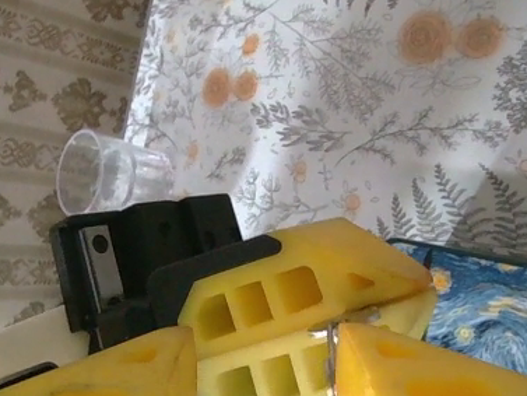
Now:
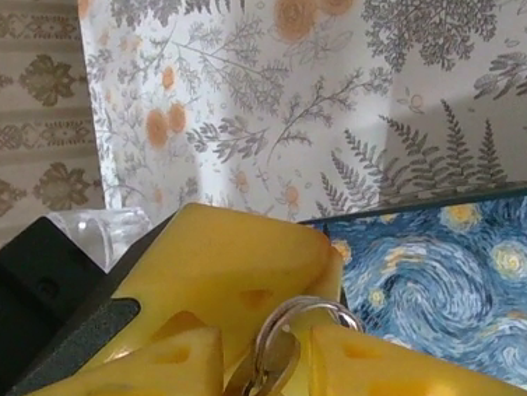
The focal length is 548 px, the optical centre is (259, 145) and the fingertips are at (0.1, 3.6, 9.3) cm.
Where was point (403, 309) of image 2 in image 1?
[491, 353]
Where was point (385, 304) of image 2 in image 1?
[472, 342]
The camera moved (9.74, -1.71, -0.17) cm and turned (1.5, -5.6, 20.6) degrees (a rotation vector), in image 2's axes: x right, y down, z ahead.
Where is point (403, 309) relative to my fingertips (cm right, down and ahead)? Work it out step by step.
Match in image 1: (491, 353)
Lens distortion: small
With the camera's turn undone = (491, 353) rotated by (-1.5, 5.6, -20.6) degrees = (625, 270)
Parallax in x = 625 − 403 = 222 px
Pixels from centre = 625 − 259 = 366 px
Depth = (focal length × move right − pixels from centre × move ahead) ÷ parallax = (548 × 9.74 − 366 × (-0.17)) ÷ 222 = (5337.52 − (-62.22)) ÷ 222 = 5399.74 ÷ 222 = 24.3 cm
Right of the camera = (x − centre x) × depth ÷ focal length = (403 − 259) × 24.3 ÷ 548 = 6.4 cm
Down from the camera = (y − centre y) × depth ÷ focal length = (309 − 145) × 24.3 ÷ 548 = 7.3 cm
From the fingertips = (right, down, depth) − fingertips = (6.4, 7.3, 24.3) − (0.1, 3.6, 9.3) = (6.3, 3.7, 15.0) cm
Is that point where the fingertips would close? no
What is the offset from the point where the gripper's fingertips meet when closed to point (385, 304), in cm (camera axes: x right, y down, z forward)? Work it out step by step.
Match in image 1: (472, 342)
Lens distortion: small
With the camera's turn undone = (472, 342) rotated by (-1.5, 5.6, -20.6) degrees = (600, 265)
Parallax in x = 600 − 385 = 215 px
Pixels from centre = 600 − 259 = 341 px
Depth = (focal length × move right − pixels from centre × move ahead) ÷ parallax = (548 × 9.74 − 341 × (-0.17)) ÷ 215 = (5337.52 − (-57.97)) ÷ 215 = 5395.49 ÷ 215 = 25.1 cm
Right of the camera = (x − centre x) × depth ÷ focal length = (385 − 259) × 25.1 ÷ 548 = 5.8 cm
Down from the camera = (y − centre y) × depth ÷ focal length = (304 − 145) × 25.1 ÷ 548 = 7.3 cm
From the fingertips = (right, down, depth) − fingertips = (5.8, 7.3, 25.1) − (0.1, 3.6, 9.3) = (5.7, 3.7, 15.8) cm
Is that point where the fingertips would close? no
